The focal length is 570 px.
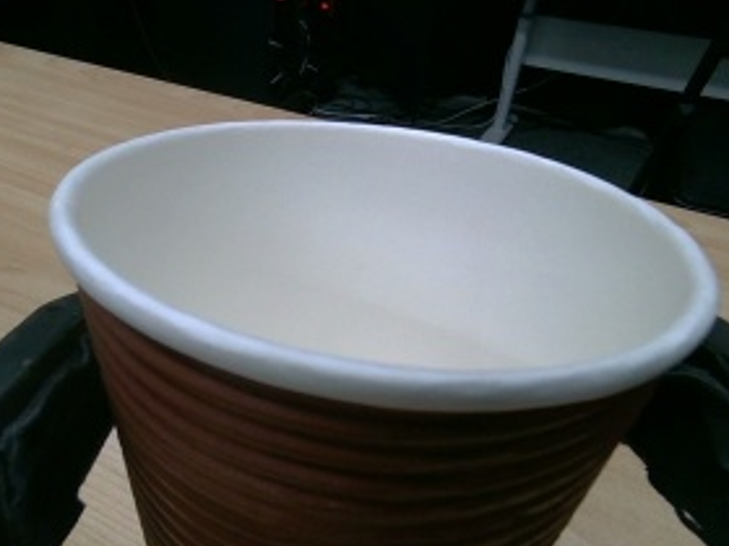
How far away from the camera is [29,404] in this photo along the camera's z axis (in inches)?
2.46

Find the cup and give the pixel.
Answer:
[384, 349]

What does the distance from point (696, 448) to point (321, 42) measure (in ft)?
6.609

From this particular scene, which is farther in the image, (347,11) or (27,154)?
(347,11)

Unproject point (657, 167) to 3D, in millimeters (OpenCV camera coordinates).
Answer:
(453, -164, 925)

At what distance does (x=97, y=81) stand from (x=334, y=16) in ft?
5.331

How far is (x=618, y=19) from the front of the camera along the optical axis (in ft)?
5.412

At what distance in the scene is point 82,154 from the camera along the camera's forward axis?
1.206 ft

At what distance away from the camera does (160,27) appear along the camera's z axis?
5.022 feet

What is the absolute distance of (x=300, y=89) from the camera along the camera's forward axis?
1.846 metres

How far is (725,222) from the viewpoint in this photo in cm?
36.7

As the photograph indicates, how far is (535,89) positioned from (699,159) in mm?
1185

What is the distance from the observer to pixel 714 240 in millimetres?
348

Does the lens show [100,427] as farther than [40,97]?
No

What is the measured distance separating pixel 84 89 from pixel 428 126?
60.18 inches

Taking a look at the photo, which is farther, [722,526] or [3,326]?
[3,326]

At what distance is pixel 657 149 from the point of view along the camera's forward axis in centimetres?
91.5

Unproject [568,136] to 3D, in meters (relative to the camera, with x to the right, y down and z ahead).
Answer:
(0.673, -0.455, 1.950)
